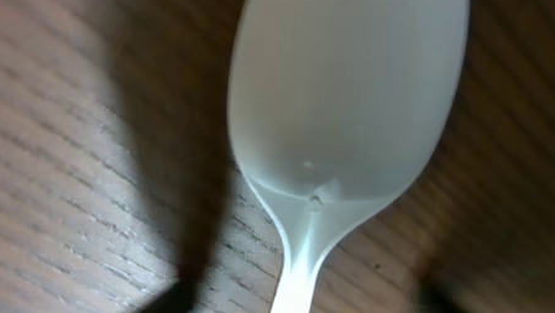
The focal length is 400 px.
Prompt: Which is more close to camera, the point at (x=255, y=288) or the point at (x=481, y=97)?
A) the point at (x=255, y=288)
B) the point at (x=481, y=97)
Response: B

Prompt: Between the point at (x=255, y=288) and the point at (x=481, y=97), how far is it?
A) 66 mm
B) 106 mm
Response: A

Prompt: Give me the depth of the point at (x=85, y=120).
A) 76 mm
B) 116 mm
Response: A

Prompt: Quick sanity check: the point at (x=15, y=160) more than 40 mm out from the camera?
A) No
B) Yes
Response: B

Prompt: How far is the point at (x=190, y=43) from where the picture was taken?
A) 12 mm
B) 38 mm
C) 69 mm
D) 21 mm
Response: C

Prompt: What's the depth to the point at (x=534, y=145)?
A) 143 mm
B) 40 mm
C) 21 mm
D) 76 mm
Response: D

